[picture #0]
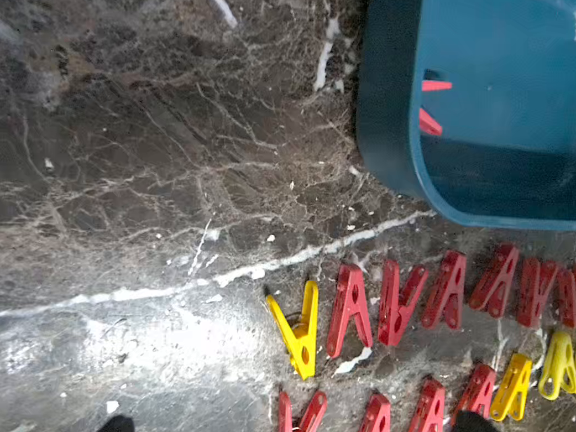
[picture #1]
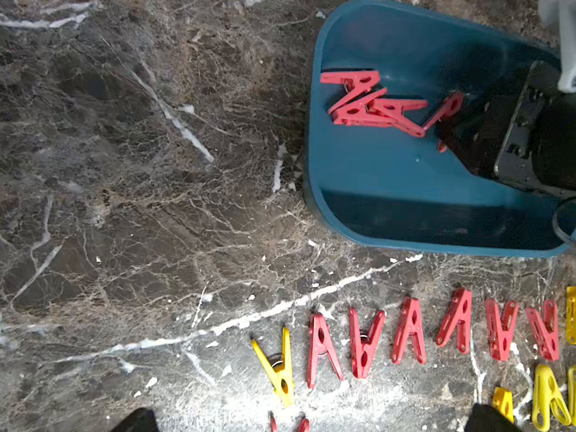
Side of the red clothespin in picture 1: right.
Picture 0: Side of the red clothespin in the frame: right.
